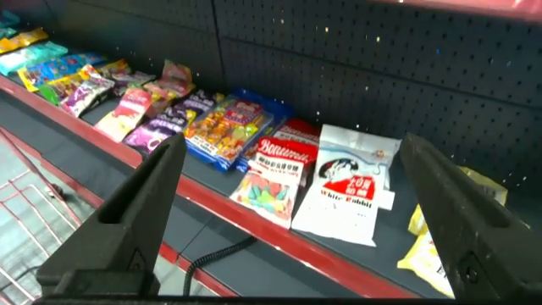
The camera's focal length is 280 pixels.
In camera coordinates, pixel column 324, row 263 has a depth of 0.470 m.
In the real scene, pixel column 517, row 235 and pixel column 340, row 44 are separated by 0.523 m, point to point.
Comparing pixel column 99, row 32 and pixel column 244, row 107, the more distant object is pixel column 99, row 32.
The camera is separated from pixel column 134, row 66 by 0.962 m.
